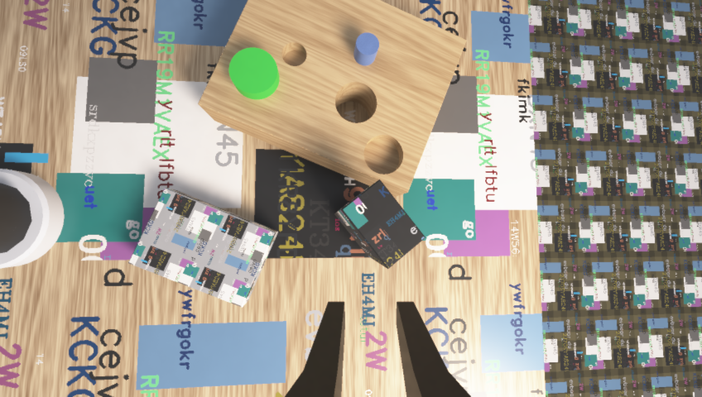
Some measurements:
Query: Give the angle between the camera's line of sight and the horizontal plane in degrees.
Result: 83
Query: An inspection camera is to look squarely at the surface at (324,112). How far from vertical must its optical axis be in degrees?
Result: 0
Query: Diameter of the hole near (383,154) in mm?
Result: 37
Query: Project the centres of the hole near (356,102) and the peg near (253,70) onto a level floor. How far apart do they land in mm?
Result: 93
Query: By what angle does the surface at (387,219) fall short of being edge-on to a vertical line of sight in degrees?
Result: 90
